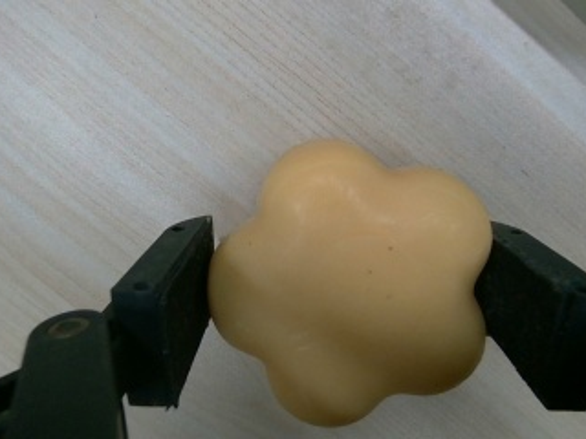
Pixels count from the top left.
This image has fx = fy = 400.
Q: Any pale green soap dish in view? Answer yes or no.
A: no
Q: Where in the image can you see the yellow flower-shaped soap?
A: (x=348, y=282)
